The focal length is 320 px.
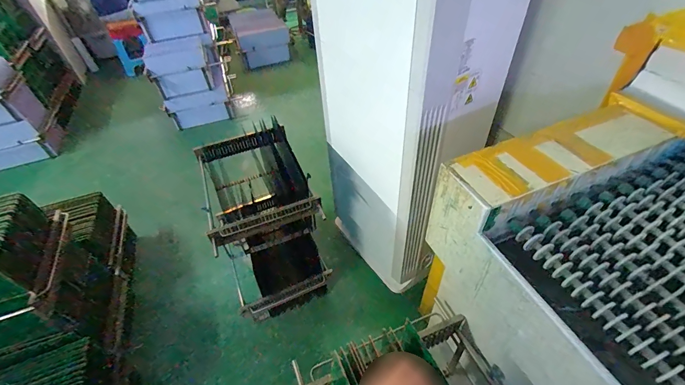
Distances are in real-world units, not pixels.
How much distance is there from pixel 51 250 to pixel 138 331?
0.62 meters

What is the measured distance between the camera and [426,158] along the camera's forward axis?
1056 millimetres

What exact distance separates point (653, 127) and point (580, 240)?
349 millimetres

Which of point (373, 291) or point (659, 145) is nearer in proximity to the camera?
point (659, 145)

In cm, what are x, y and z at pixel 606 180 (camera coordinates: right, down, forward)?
(58.7, -2.7, 72.3)

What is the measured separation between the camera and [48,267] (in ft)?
3.55

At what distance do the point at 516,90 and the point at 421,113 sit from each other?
451 mm

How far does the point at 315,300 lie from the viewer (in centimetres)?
170.5

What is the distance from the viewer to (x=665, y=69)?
30.06 inches

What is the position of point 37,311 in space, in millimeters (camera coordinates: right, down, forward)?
(-1021, 398, 1087)

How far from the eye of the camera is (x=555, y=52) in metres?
1.00

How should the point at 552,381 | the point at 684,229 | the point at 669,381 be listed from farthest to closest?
1. the point at 684,229
2. the point at 552,381
3. the point at 669,381

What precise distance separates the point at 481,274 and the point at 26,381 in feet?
4.92

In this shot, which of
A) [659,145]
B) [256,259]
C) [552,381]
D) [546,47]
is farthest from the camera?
[256,259]

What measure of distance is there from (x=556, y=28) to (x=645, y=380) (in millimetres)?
930

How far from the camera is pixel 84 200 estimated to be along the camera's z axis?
1613 mm

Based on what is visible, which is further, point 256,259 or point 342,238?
point 342,238

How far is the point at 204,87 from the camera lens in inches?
101.57

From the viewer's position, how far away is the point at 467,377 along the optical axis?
896 millimetres

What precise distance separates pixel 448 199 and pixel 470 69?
0.43 m

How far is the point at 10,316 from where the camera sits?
1.06m

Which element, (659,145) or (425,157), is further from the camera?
(425,157)

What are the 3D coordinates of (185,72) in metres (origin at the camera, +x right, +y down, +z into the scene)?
(-1.186, -0.904, 2.459)
